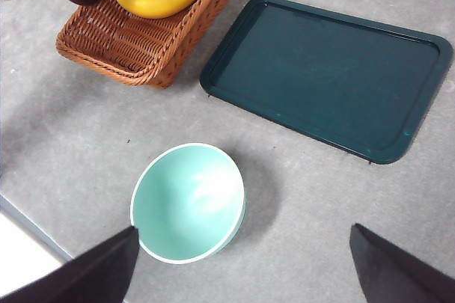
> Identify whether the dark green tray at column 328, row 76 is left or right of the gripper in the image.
right
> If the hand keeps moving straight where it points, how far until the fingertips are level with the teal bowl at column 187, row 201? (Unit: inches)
about 9.5 inches
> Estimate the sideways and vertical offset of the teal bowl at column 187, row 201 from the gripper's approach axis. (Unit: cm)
6.7 centimeters left; 12.0 centimeters down
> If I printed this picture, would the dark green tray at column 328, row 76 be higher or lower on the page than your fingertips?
higher
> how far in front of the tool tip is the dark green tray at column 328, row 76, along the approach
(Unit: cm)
about 29.9 centimeters
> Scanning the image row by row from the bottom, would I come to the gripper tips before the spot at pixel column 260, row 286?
no
